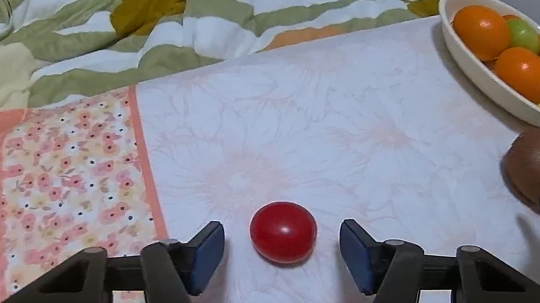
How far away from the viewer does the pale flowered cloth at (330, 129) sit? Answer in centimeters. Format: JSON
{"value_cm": 23.1}
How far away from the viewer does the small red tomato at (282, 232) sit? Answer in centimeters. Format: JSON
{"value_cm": 16.2}
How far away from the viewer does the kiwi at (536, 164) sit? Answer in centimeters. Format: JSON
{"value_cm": 19.6}
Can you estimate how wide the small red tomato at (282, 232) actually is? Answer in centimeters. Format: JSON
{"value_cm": 3.3}
